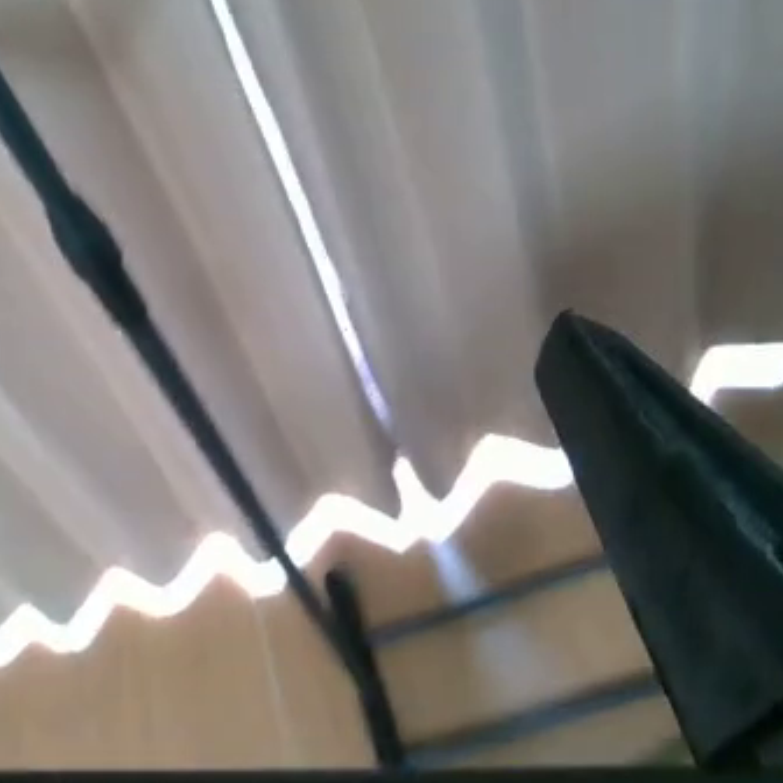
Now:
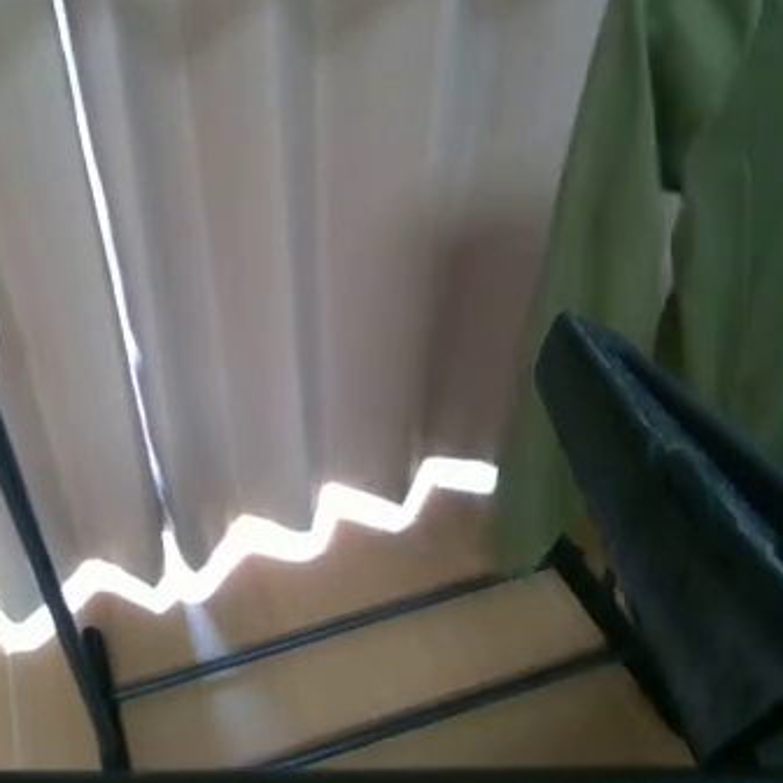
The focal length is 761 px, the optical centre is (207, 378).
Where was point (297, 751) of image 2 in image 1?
[578, 693]
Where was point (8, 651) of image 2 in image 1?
[252, 596]
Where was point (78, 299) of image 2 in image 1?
[268, 243]
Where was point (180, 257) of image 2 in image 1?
[374, 176]
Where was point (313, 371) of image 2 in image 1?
[549, 276]
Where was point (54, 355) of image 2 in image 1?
[253, 305]
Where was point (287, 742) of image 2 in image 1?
[562, 684]
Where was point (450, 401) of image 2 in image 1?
[733, 284]
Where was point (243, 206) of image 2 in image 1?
[439, 103]
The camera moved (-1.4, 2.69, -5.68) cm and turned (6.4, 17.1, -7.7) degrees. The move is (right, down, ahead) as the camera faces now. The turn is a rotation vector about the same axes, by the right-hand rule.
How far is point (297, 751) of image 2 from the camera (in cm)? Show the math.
Match in image 1: (578, 693)
Lens distortion: small
With the camera's turn undone = (578, 693) rotated by (-6.4, -17.1, 7.7) degrees = (291, 797)
Disparity in y = 797 − 751 = 46 px
Pixels from centre = 797 − 378 = 419 px
Depth = (focal length × move down − pixels from centre × move ahead) / disparity = (761 × 2.69 − 419 × (-5.68)) / 46 = (2047.09 − (-2379.92)) / 46 = 4427.01 / 46 = 96.2 cm
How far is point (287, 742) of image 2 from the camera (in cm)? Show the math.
Match in image 1: (562, 684)
Lens distortion: small
With the camera's turn undone = (562, 684) rotated by (-6.4, -17.1, 7.7) degrees = (277, 788)
Disparity in y = 788 − 742 = 46 px
Pixels from centre = 788 − 378 = 410 px
Depth = (focal length × move down − pixels from centre × move ahead) / disparity = (761 × 2.69 − 410 × (-5.68)) / 46 = (2047.09 − (-2328.8)) / 46 = 4375.89 / 46 = 95.1 cm
